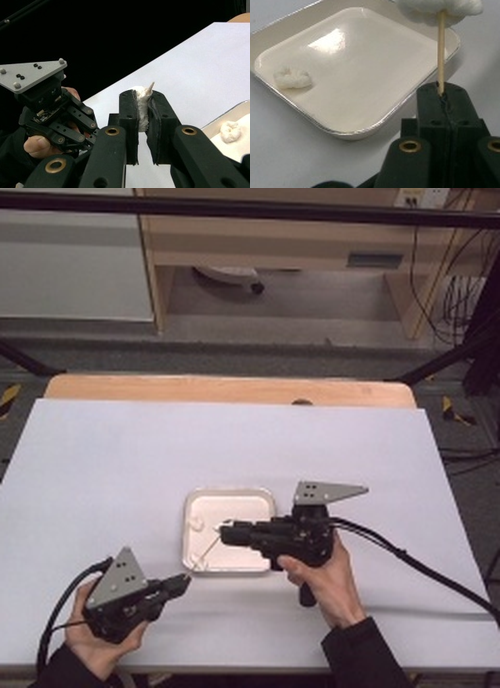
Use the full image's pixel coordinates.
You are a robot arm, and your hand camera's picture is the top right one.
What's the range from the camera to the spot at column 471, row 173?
7.6 cm.
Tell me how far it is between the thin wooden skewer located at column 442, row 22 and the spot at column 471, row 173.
6.8 cm.
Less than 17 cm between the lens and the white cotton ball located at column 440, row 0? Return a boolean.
True
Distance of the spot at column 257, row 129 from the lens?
19.5 cm.
